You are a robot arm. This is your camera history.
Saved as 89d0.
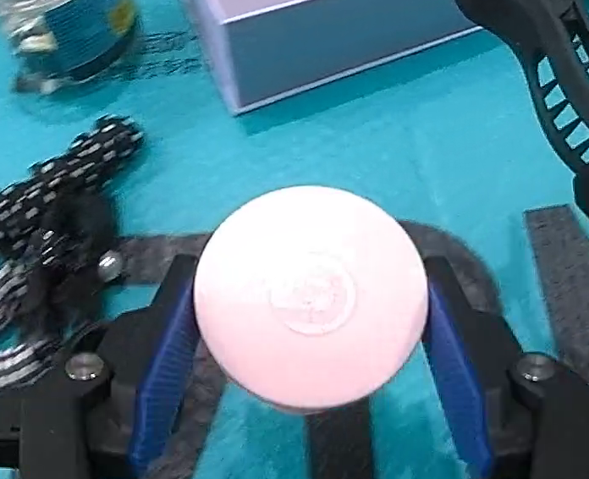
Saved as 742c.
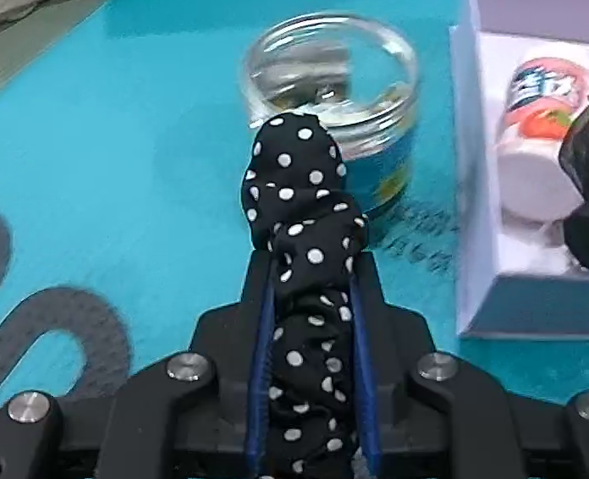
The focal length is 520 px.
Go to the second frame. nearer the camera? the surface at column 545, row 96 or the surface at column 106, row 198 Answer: the surface at column 545, row 96
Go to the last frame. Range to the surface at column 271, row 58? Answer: 22.0 cm
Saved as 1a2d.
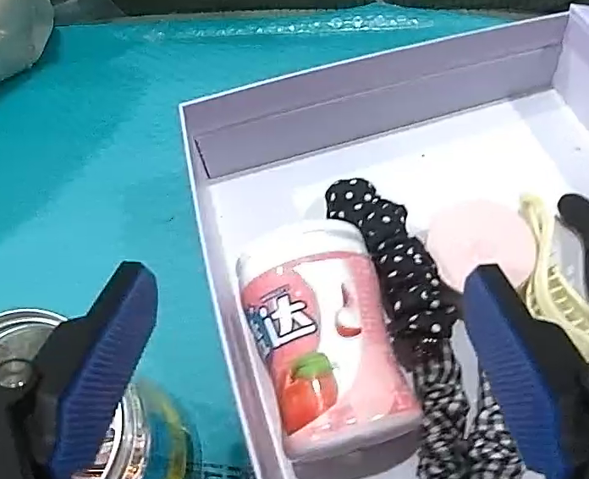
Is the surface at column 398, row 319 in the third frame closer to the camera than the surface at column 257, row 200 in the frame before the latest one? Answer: nope
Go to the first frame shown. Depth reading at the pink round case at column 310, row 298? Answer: 10.6 cm
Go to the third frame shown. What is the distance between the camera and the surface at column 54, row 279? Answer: 25.6 cm
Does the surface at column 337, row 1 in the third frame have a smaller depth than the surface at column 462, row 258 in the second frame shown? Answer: nope
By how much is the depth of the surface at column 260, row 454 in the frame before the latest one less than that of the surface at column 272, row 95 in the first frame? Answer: 16.2 cm
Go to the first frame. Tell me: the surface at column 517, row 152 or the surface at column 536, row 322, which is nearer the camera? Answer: the surface at column 536, row 322
